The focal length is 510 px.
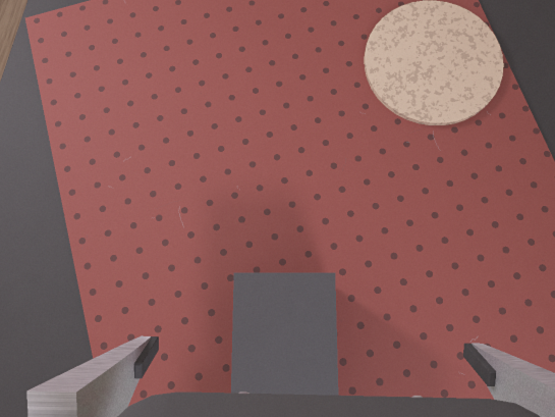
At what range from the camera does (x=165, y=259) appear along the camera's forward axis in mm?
313

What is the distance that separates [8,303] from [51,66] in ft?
0.525

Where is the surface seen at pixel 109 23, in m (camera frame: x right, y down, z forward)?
(-0.118, -0.129, 0.356)

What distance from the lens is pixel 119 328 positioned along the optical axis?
30.3cm

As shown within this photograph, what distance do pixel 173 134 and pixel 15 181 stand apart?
0.107m

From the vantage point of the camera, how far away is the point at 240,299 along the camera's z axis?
25.8cm

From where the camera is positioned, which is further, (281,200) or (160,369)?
(281,200)

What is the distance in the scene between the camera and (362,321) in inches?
11.81

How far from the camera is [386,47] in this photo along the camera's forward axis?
34.1cm

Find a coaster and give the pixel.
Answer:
[433,62]

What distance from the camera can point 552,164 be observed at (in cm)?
32.1

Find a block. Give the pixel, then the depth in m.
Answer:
(284,333), 0.253 m

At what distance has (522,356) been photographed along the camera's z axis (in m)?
0.293

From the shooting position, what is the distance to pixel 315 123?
1.092 ft

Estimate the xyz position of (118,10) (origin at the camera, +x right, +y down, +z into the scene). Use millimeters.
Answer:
(-112, -140, 359)

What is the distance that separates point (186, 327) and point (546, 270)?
0.716 feet

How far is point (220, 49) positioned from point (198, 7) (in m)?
0.037
